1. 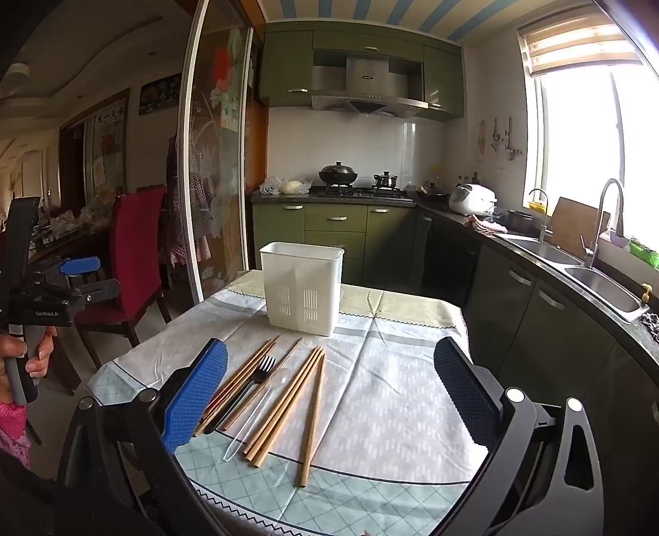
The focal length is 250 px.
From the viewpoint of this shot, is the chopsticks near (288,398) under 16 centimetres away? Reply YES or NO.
NO
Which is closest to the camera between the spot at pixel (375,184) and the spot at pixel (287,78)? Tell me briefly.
It looks like the spot at pixel (287,78) is nearer.
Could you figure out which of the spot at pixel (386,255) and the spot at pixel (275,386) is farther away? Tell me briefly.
Probably the spot at pixel (386,255).
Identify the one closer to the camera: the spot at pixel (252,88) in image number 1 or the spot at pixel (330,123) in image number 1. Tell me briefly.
It's the spot at pixel (252,88) in image number 1.
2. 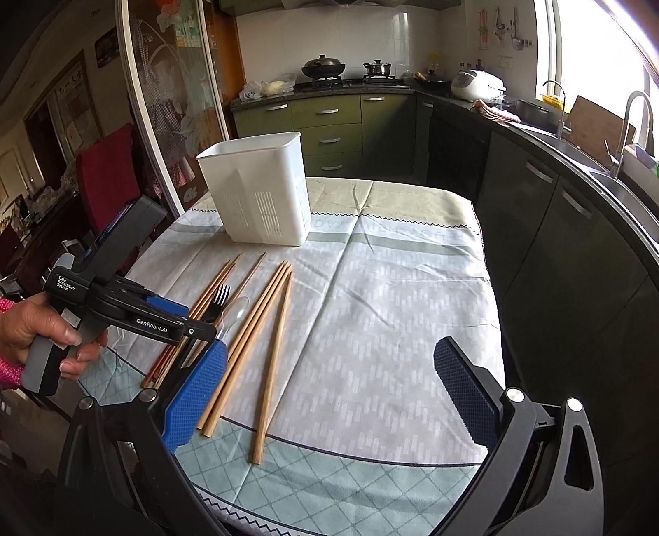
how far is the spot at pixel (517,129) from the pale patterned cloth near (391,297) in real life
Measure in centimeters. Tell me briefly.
Estimated: 90 centimetres.
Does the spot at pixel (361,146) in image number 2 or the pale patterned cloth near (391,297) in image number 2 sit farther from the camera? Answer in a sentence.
The spot at pixel (361,146) in image number 2 is the more distant one.
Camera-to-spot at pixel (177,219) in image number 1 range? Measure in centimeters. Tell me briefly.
Maybe 115 centimetres.
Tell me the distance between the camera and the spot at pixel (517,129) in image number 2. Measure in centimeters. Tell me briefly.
Close to 63 centimetres.
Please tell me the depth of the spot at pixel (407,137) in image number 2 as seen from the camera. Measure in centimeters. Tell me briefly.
158 centimetres from the camera.
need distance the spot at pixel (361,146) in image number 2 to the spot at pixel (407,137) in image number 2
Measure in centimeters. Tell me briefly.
The distance is about 34 centimetres.
